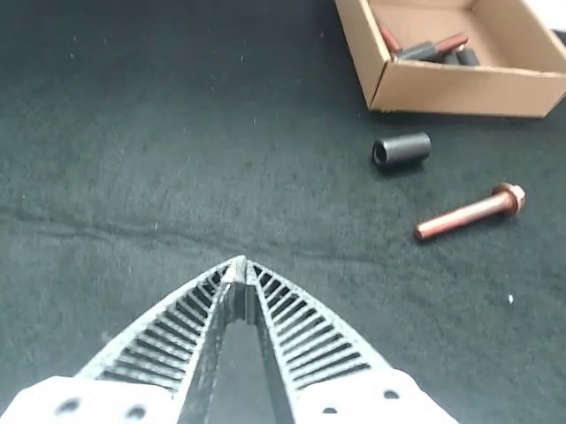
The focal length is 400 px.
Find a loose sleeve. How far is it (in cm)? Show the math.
Pixel: (402, 149)
Edge pixels: (370, 157), (431, 147)
Size in pixels = sqrt((431 - 370)^2 + (157 - 147)^2) = 62 px
Real size: about 3.8 cm
Distance = focal length * real size / size in pixels = 400 * 3.8 / 62 = 24.5 cm
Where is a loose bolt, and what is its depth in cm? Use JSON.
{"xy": [470, 212], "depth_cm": 23.4}
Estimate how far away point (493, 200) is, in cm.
23.9
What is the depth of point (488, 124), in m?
0.297
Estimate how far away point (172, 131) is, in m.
0.241
